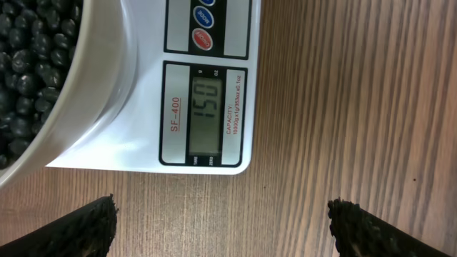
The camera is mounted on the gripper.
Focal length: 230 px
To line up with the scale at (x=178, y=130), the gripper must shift left.
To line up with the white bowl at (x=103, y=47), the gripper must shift left.
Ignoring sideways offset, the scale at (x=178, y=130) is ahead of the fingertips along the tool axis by 66 mm.
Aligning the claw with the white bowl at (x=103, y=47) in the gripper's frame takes 44 mm left and 62 mm up.
